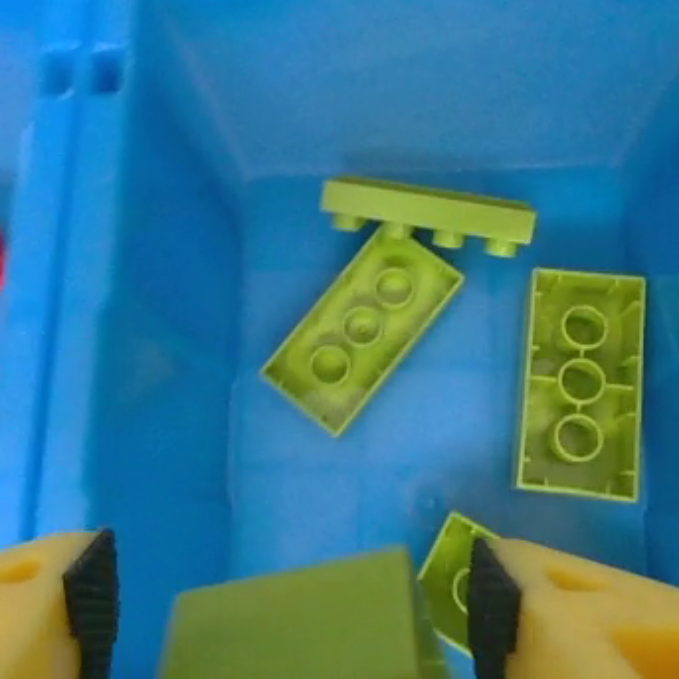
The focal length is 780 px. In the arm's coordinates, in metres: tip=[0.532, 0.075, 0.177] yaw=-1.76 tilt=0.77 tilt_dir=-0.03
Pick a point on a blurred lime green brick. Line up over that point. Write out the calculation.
Blurred lime green brick: pixel (297, 654)
Where the gripper would land: (297, 572)
Gap right in the picture: about 0.002 m
Gap up in the picture: about -0.009 m
Picture right, in the arm's axes = (cos(yaw), sin(yaw)) = (cos(-1.76), sin(-1.76)) = (-0.188, -0.982)
Picture up, in the arm's axes = (-sin(yaw), cos(yaw)) = (0.982, -0.188)
Move = gap right * picture right + gap up * picture up = 0.002 * (-0.188, -0.982) + (-0.009) * (0.982, -0.188) = (-0.009, 0.000) m
Target = tip + move = (0.532, 0.075) + (-0.009, 0.000) = (0.523, 0.075) m
Distance to move = sqrt((-0.009)^2 + 0.000^2) = 0.009 m
Lined up to begin with (within 0.02 m)? 0.009 < 0.02, so yes
